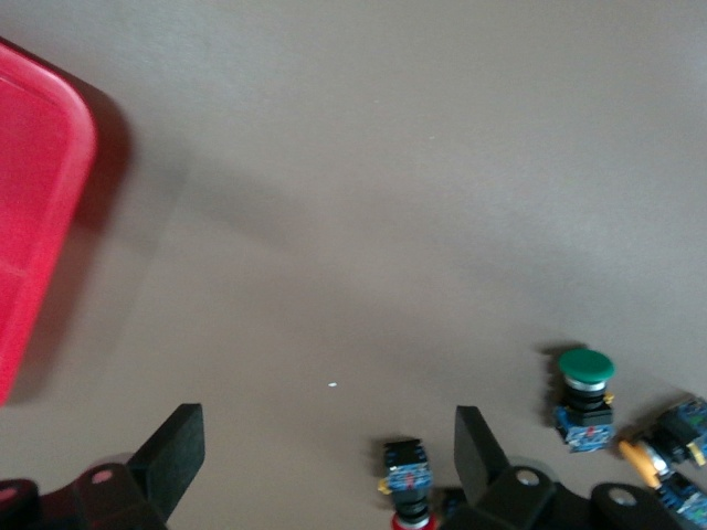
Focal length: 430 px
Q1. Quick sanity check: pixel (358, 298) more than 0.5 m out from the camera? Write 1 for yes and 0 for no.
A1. 0

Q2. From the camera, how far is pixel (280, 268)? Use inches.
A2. That's 12.4 in.

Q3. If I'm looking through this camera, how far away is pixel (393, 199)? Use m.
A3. Pixel (393, 199) sits about 0.303 m away.

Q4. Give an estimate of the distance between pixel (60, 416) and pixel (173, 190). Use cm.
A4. It's about 21.7 cm.

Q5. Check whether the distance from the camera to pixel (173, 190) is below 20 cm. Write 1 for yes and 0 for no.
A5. 0

